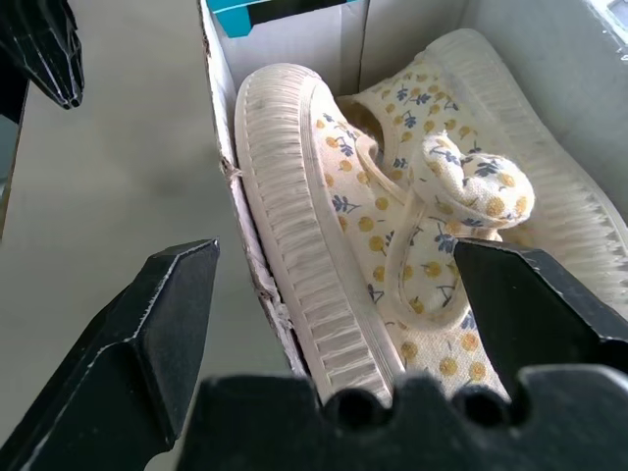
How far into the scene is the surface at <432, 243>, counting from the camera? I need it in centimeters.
~12.0 cm

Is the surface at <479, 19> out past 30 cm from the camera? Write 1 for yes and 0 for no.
0

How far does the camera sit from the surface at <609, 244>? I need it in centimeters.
~12.6 cm

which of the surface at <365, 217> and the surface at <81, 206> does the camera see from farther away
The surface at <81, 206>

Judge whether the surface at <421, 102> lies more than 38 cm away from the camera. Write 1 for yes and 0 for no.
0

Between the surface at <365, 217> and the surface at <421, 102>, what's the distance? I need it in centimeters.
~7.7 cm

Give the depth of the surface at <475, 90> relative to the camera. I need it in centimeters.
~16.6 cm

